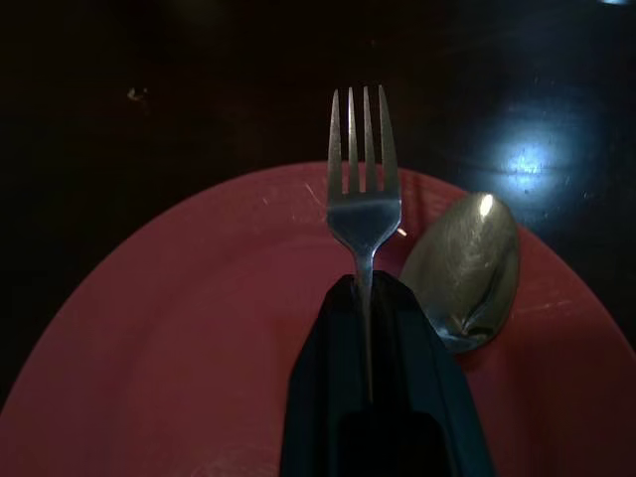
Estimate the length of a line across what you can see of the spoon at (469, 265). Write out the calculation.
Real size ≈ 3.9 cm
Edge pixels: (437, 218), (506, 320)
Size in the image = √((506 - 437)² + (320 - 218)²) = 123 px
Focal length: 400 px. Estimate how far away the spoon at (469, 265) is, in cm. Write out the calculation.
Depth = focal length · real size / size in the image = 400 · 3.9 / 123 = 12.7 cm
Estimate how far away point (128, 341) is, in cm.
14.2
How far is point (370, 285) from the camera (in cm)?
10.1
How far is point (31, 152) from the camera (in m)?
0.218
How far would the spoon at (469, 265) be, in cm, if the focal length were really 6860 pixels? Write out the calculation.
Depth = focal length · real size / size in the image = 6860 · 3.9 / 123 = 217.5 cm
